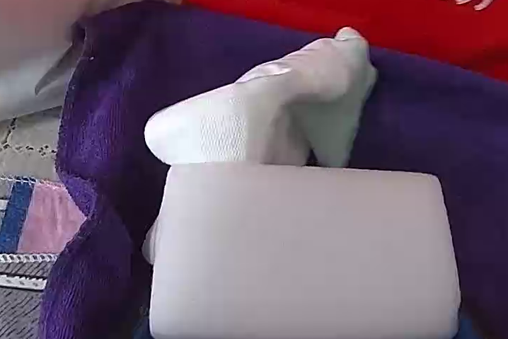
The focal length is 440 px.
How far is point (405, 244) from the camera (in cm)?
11.0
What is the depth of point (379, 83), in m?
0.240
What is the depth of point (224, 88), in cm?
12.4
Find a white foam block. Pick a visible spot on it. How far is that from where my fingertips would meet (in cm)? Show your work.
Where the fingertips would meet: pixel (306, 301), depth ≈ 13.1 cm
White foam block: pixel (272, 260), depth ≈ 10.3 cm
Forward = object depth - fingertip depth = 10.3 - 13.1 = -2.8 cm
Right of the fingertips ≈ -0.8 cm
Down from the fingertips ≈ -1.8 cm
Total distance = √(forward² + right² + down²) = √((-2.8)² + (-0.8)² + (-1.8)²) = 3.4 cm
